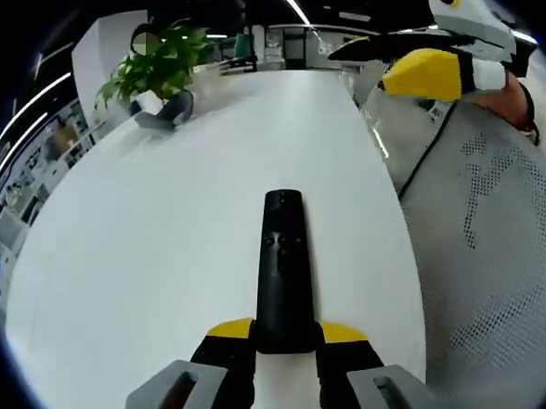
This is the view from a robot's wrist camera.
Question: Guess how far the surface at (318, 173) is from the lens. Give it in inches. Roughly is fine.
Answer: 9

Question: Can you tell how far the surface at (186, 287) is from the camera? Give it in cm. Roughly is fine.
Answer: 15

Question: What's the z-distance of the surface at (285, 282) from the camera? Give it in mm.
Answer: 115

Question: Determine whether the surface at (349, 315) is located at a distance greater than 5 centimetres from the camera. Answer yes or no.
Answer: Yes

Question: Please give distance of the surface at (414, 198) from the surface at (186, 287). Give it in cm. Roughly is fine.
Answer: 26

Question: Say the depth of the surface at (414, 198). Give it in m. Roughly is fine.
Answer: 0.19

